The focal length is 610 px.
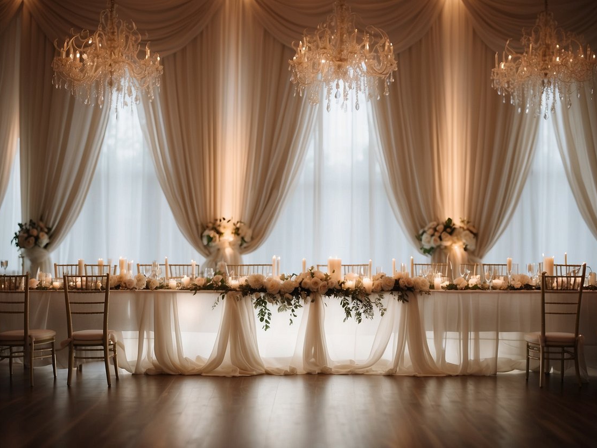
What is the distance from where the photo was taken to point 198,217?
9168mm

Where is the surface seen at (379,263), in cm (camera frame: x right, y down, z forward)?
(125, 61, 942)

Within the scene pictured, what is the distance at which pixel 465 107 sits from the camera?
368 inches

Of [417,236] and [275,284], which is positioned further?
[417,236]

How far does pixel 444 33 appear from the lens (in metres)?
9.32

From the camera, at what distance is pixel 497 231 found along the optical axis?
9103 millimetres

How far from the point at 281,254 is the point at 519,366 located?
13.1ft

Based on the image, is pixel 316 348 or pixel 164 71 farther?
pixel 164 71

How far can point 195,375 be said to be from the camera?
653 cm

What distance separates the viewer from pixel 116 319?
671 centimetres

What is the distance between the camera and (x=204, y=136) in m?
9.27

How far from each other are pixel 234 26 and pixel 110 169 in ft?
9.77

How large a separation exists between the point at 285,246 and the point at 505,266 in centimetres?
353

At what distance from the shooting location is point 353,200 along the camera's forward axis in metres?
9.48

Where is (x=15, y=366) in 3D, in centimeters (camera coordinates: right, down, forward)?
(-335, 168, 712)

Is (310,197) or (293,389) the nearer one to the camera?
(293,389)

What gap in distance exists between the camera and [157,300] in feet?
21.7

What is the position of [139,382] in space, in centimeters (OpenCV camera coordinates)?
(-163, 162, 619)

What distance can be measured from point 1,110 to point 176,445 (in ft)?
24.5

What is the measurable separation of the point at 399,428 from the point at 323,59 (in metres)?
3.94

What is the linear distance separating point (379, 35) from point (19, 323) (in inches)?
253
